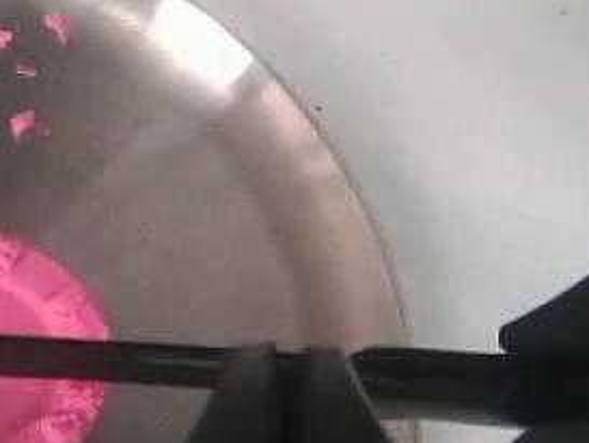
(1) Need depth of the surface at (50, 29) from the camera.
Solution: 31.7 cm
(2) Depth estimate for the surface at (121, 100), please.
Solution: 31.7 cm
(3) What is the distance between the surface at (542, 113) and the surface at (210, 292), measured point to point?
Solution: 16.2 cm
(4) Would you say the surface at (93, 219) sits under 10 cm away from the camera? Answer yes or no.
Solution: no
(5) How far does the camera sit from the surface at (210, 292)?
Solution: 30.2 cm
